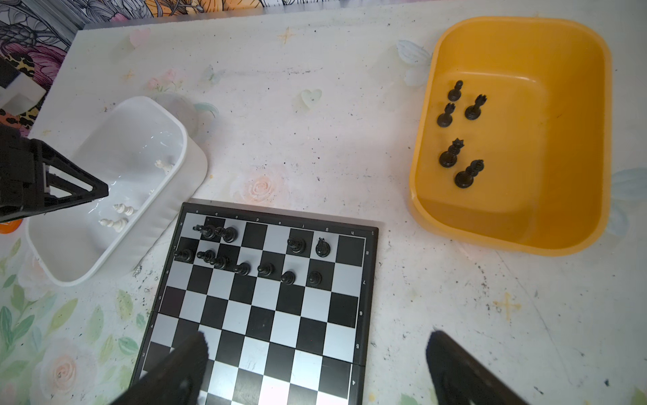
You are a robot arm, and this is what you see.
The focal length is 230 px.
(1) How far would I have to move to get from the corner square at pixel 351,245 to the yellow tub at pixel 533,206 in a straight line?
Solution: About 21.4 centimeters apart.
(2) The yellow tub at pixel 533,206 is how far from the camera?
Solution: It's roughly 26.1 centimeters from the lens.
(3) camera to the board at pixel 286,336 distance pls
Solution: Approximately 26.3 centimeters.
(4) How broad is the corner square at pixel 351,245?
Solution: Maybe 3.2 centimeters.
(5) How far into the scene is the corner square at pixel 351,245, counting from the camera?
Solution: 27.5 centimeters from the camera.
